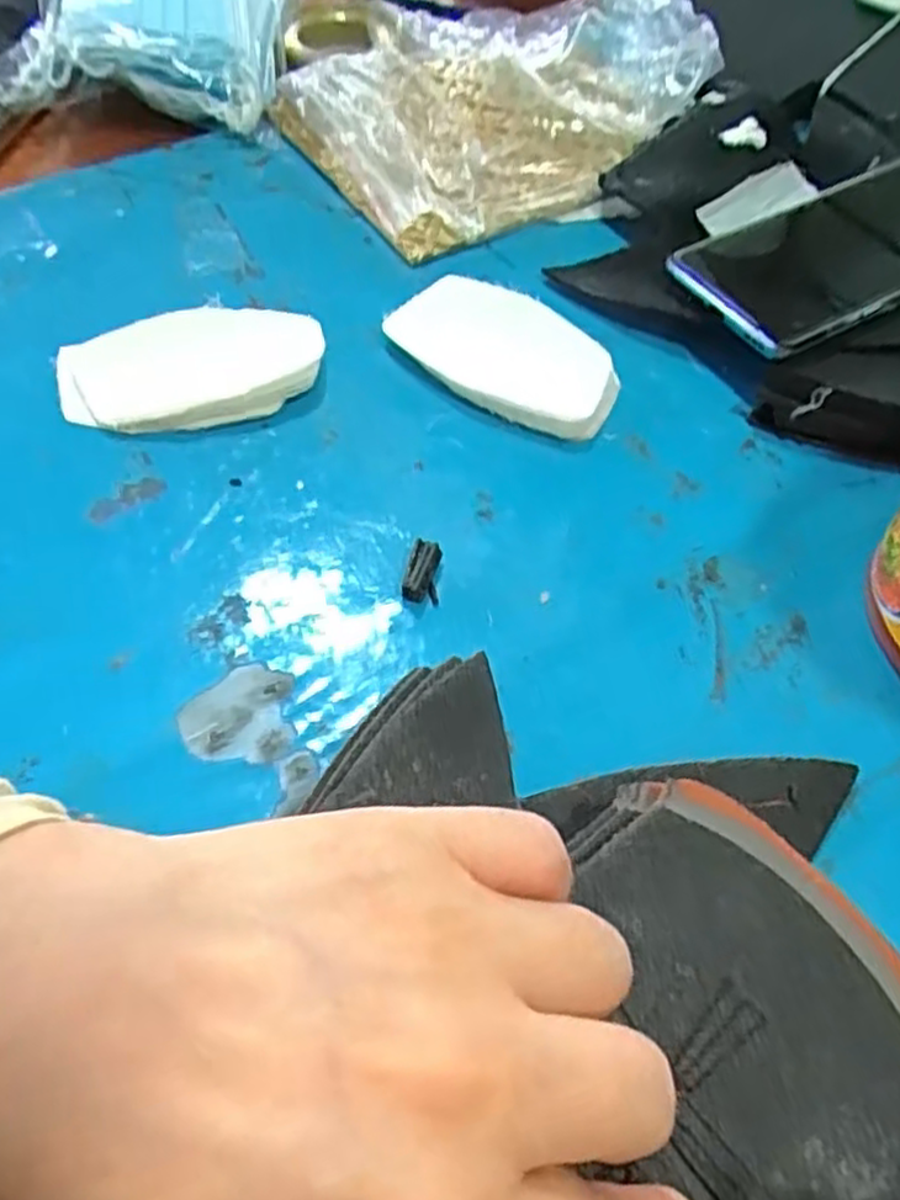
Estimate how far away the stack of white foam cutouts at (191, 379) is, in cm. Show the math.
Endpoints: (58, 392), (326, 347)
Real size ~ 11.0 cm
Size in the image = sqrt((326 - 58)**2 + (392 - 347)**2) = 272 px
Focal length ~ 870 px
Depth = focal length * real size / size in the image = 870 * 11.0 / 272 = 35.2 cm
